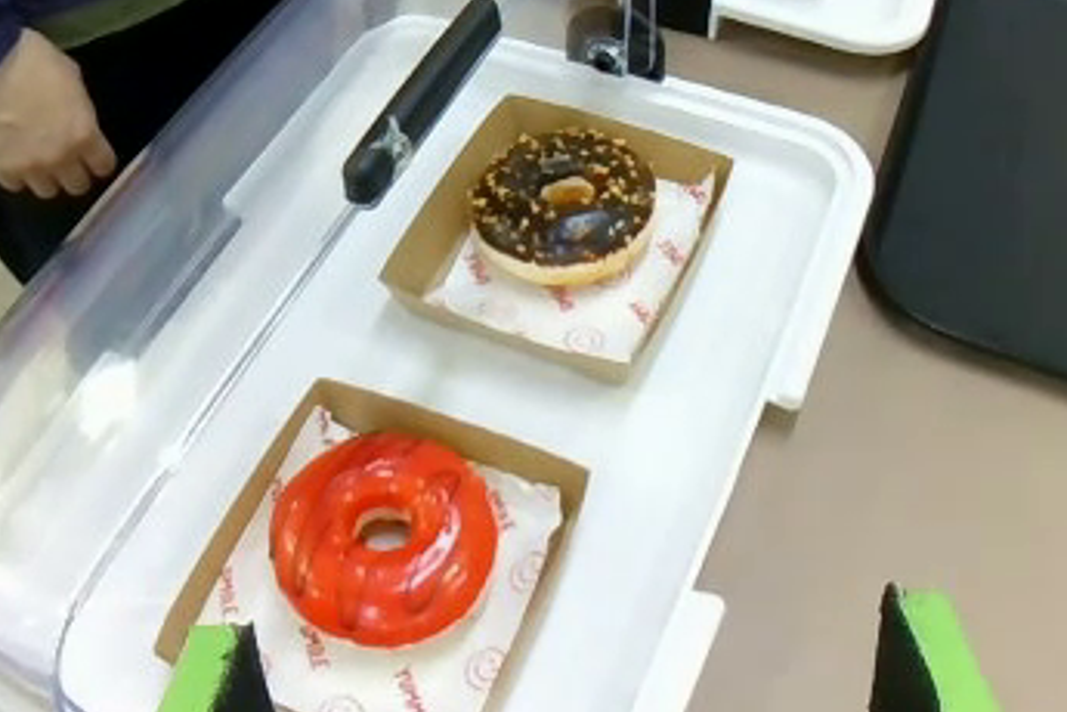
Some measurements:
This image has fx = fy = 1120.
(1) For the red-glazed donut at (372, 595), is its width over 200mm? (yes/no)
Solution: no
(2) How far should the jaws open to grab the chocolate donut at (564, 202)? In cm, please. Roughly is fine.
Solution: 9
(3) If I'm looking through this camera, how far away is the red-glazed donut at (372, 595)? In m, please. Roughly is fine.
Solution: 0.42
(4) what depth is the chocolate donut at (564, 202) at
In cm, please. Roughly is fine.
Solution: 55
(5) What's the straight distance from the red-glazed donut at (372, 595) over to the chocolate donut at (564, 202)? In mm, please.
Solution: 225
